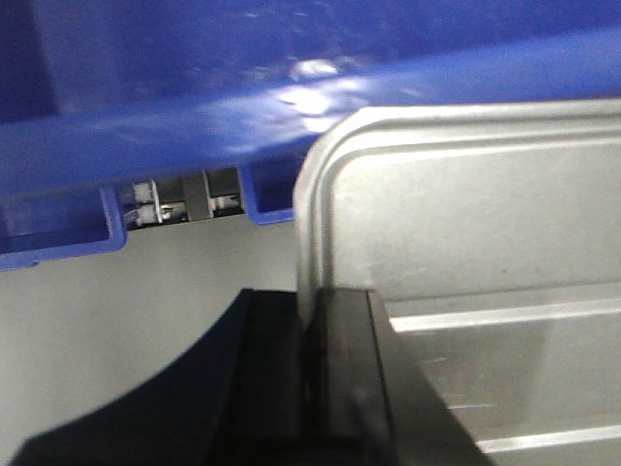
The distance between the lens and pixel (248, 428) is 7.0 cm.
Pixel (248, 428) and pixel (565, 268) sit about 10.2 cm from each other.
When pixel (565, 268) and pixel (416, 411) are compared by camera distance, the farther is pixel (565, 268).
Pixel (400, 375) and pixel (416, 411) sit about 1.0 cm from each other.
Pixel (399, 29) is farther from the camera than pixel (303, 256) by 16.1 cm.
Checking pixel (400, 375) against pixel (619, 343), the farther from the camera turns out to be pixel (619, 343).
